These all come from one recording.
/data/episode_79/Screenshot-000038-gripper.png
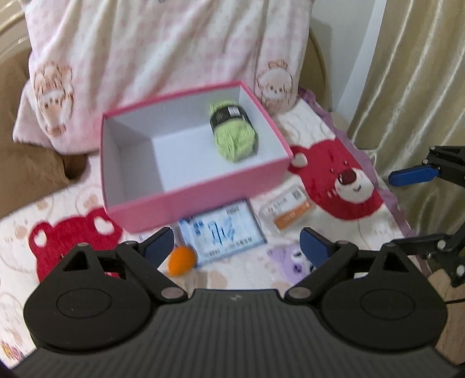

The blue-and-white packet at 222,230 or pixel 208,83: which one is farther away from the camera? pixel 208,83
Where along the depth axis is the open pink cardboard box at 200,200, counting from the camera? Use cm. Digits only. 31.9
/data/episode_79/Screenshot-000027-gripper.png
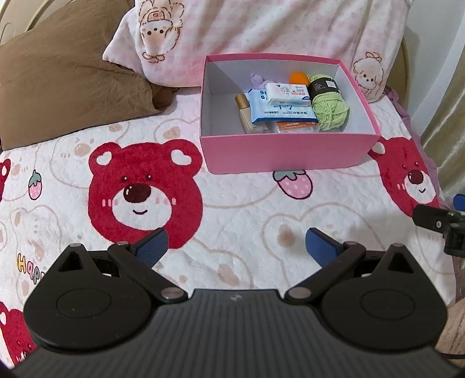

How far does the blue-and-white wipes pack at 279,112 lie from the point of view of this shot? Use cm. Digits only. 36.6
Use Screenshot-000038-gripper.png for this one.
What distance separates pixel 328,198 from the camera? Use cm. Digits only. 39.8
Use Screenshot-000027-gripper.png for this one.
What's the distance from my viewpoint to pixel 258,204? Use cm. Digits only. 34.8
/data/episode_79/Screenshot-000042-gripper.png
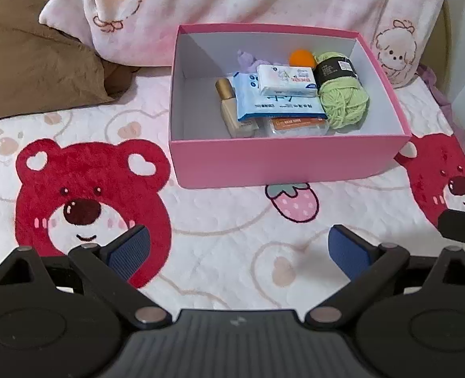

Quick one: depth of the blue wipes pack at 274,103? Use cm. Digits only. 38.2
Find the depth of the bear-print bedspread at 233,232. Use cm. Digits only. 35.6
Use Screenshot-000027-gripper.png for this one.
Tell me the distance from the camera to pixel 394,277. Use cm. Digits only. 5.7
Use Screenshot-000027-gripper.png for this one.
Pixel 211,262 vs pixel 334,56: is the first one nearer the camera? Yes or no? Yes.
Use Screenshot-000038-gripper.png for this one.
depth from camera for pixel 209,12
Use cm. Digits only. 30.9
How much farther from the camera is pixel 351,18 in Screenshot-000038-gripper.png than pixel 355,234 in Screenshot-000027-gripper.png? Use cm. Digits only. 24.7
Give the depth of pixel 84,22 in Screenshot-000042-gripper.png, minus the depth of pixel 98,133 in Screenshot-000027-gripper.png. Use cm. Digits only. -6.7
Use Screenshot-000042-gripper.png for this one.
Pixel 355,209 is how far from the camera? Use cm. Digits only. 37.5
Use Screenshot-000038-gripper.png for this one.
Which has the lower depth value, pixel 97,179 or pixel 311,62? pixel 97,179
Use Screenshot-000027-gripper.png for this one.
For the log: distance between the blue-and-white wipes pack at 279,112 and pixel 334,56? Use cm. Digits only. 19.2
